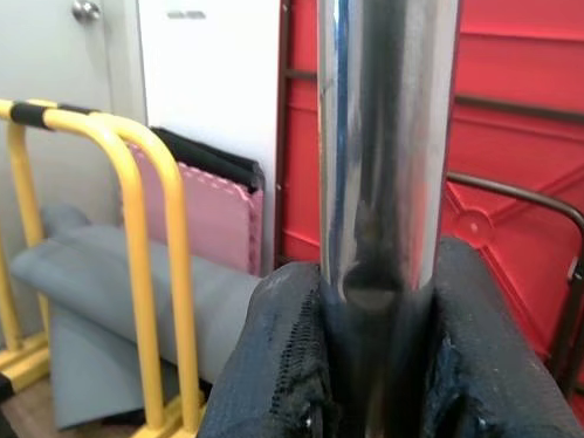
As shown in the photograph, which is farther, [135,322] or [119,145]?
[135,322]

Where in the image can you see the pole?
[386, 115]

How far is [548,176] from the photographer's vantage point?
0.711m

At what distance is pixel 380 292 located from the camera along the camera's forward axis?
6.7cm

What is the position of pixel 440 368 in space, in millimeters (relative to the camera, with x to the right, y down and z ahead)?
(20, 20, 64)

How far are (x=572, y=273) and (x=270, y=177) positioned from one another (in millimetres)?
702

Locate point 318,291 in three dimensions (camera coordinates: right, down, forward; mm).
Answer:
(4, 11, 76)

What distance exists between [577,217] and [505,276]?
0.173m

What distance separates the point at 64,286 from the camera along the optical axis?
1.134m

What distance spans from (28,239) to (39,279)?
0.150 m

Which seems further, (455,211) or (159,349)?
(159,349)

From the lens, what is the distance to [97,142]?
0.903 m

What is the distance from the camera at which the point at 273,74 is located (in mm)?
1093

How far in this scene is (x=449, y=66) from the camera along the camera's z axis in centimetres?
6.3

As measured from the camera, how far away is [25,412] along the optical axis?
123.6cm

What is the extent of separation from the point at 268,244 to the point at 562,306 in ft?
2.299

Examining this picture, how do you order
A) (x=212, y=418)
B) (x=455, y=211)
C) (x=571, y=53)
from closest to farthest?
(x=212, y=418) → (x=571, y=53) → (x=455, y=211)

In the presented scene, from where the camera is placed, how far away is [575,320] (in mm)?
696
